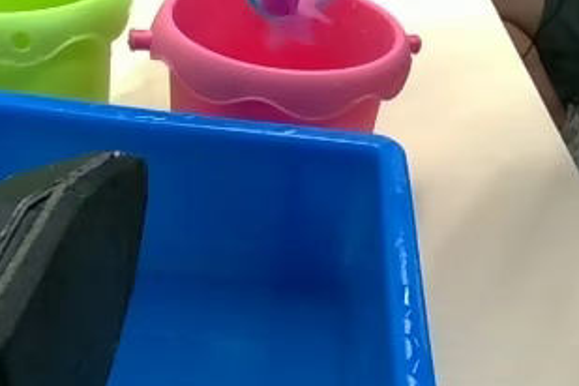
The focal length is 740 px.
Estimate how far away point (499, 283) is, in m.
0.351
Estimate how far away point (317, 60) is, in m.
0.375
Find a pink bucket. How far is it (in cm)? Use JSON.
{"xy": [231, 64], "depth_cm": 30.2}
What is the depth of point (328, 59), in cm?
37.4
